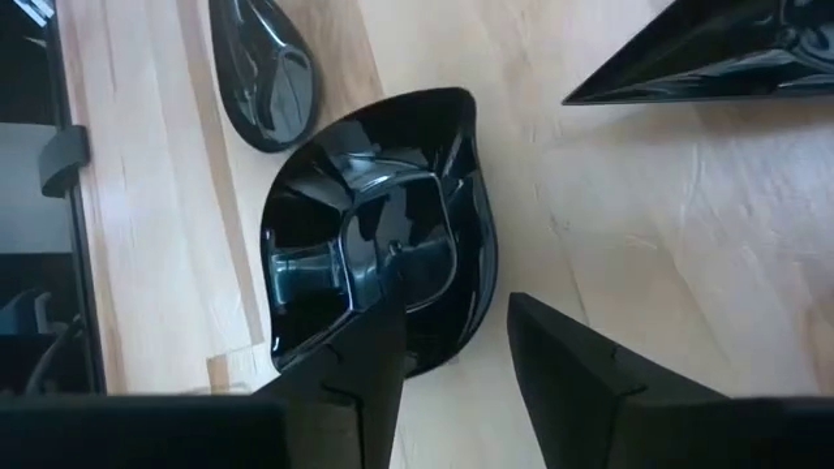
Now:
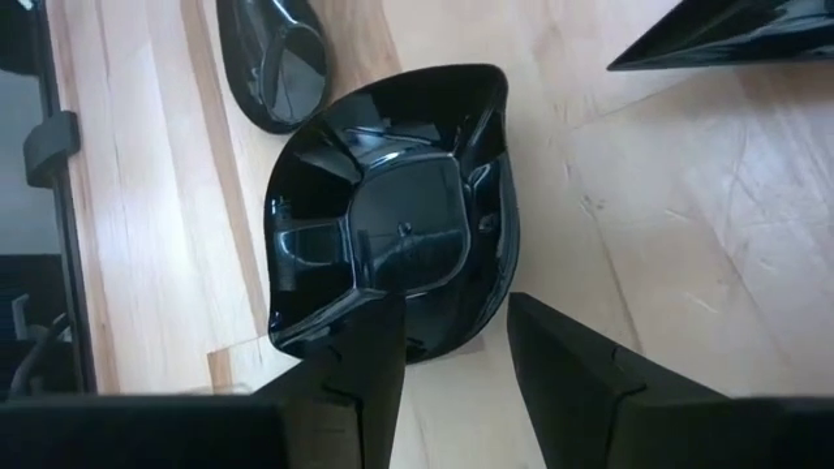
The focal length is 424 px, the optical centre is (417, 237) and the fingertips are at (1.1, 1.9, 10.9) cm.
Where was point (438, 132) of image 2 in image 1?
[424, 156]
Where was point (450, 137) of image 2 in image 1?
[432, 157]
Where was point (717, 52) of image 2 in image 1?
[666, 88]
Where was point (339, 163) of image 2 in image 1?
[330, 190]
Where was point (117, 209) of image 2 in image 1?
[124, 219]
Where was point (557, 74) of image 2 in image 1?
[526, 98]
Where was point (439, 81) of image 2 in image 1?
[418, 106]
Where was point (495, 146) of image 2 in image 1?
[468, 163]
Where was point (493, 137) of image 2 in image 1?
[465, 154]
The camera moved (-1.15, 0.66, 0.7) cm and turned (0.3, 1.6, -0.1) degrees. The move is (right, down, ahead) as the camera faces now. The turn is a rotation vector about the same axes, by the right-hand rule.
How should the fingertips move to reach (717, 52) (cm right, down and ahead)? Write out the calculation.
Same point in image 1: (666, 88)
Lens distortion: small
Without the rotation = (666, 88) rotated by (-0.3, -1.6, 0.1) degrees = (650, 93)
Shift in x = 650 - 717 = -67 px
Pixels from centre = 650 - 417 = 233 px
Depth = (focal length * move right - pixels from centre * move ahead) / shift = (424 * (-1.15) - 233 * 0.7) / (-67) = (-487.6 - 163.1) / (-67) = -650.7 / (-67) = 9.7 cm
Right of the camera = (x - centre x) * depth / focal length = (717 - 417) * 9.7 / 424 = 6.9 cm
Down from the camera = (y - centre y) * depth / focal length = (52 - 237) * 9.7 / 424 = -4.2 cm
Offset = (right, down, depth) - fingertips = (6.9, -4.2, 9.7) - (1.1, 1.9, 10.9) = (5.8, -6.1, -1.2) cm
Between the fingers? no
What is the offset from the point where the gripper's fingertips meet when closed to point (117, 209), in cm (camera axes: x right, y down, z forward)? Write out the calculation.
Same point in image 1: (124, 219)
Lens distortion: small
Without the rotation = (124, 219) rotated by (-0.3, -1.6, 0.1) degrees = (106, 220)
Shift in x = 106 - 117 = -11 px
Pixels from centre = 106 - 417 = -311 px
Depth = (focal length * move right - pixels from centre * move ahead) / shift = (424 * (-1.15) - (-311) * 0.7) / (-11) = (-487.6 - (-217.7)) / (-11) = -269.9 / (-11) = 24.5 cm
Right of the camera ≈ -17.5 cm
Down from the camera ≈ -1.7 cm
Offset = (right, down, depth) - fingertips = (-17.5, -1.7, 24.5) - (1.1, 1.9, 10.9) = (-18.6, -3.6, 13.6) cm
Between the fingers? no
